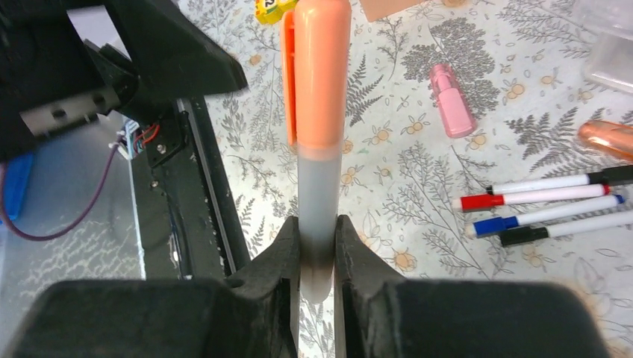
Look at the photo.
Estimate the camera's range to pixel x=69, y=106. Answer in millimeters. Around 162 millimeters
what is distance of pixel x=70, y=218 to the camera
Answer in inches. Around 21.6 inches
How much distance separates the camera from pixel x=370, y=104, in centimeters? Around 36.6 centimeters
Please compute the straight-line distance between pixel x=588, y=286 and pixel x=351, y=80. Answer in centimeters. Around 29.8 centimeters
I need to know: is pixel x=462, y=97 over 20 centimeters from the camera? Yes
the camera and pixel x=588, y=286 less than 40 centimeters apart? Yes
